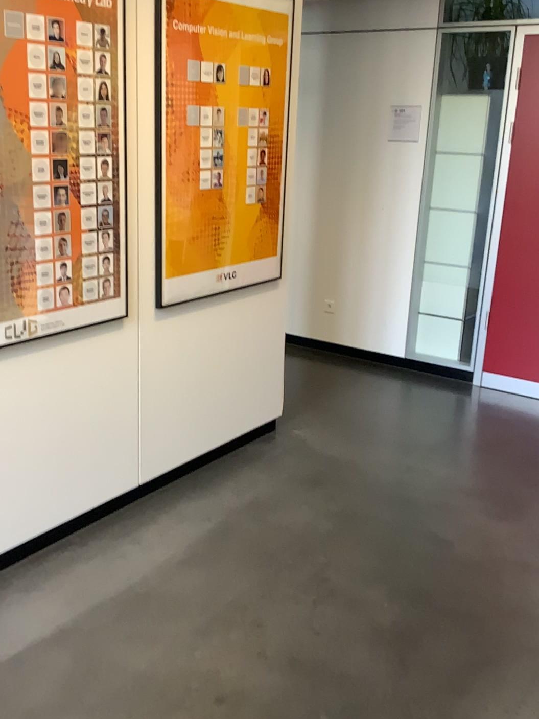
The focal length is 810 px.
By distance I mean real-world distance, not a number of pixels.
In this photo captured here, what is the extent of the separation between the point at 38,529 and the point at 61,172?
1.31m

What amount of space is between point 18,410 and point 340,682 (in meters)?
1.40

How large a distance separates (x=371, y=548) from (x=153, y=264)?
1425 millimetres

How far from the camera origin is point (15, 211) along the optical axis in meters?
2.63

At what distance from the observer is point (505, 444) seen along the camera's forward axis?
4325 millimetres

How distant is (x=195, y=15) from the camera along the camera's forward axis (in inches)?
126

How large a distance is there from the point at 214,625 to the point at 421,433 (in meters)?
2.07

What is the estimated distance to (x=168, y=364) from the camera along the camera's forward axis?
3527 mm

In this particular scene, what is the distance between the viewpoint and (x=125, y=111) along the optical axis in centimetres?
299

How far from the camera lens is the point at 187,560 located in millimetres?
3052

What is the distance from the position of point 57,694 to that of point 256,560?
965 millimetres

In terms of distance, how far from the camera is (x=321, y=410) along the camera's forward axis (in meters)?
4.69

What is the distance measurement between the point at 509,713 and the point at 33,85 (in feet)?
7.84

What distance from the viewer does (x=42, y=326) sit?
111 inches

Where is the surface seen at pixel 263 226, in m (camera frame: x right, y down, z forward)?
(-0.03, -0.63, 3.83)

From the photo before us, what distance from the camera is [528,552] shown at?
3.25m

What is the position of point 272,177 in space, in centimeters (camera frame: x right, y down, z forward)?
(1, -85, 376)

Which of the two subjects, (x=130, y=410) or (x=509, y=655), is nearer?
(x=509, y=655)

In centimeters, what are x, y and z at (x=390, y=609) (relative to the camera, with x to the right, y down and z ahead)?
(41, 85, 281)
